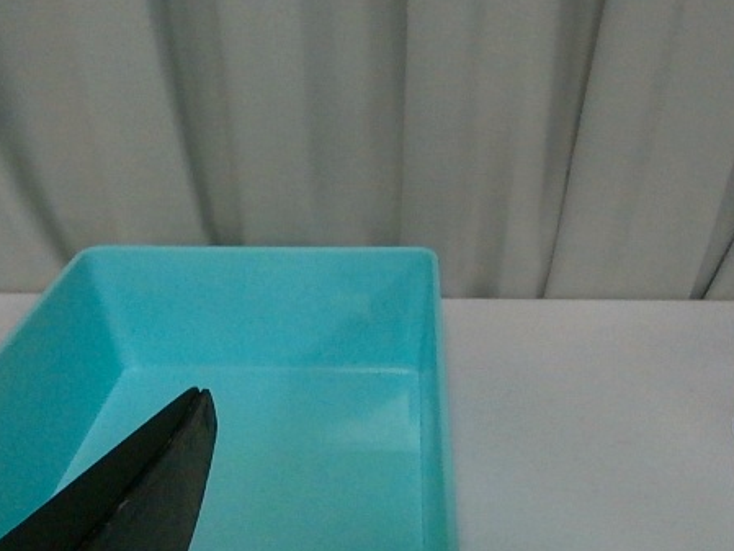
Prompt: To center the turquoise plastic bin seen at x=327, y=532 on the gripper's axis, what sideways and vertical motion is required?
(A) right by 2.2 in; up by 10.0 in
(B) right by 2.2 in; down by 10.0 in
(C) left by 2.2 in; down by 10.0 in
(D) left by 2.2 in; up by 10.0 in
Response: C

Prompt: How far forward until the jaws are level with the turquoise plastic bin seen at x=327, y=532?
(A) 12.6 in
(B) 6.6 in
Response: B

